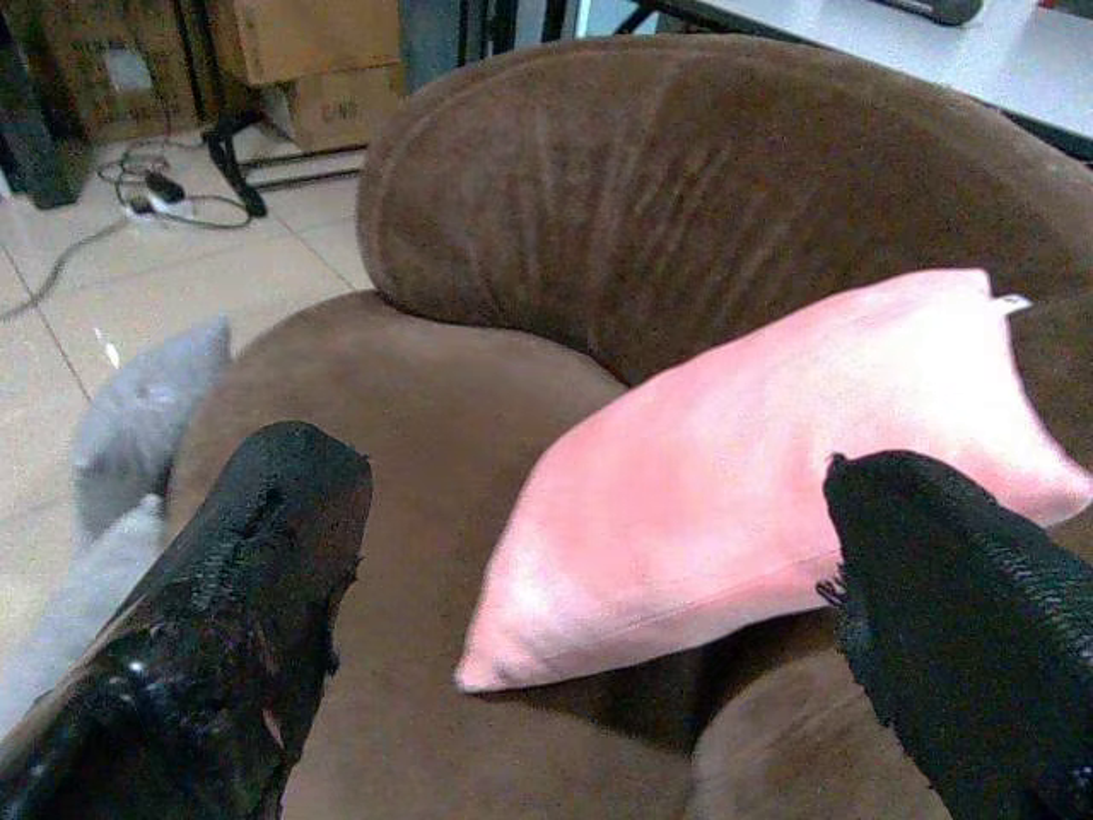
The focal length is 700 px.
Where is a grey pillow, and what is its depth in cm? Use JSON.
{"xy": [130, 431], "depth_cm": 69.7}
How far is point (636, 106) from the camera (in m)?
0.732
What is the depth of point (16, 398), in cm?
118.5
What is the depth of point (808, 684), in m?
0.392
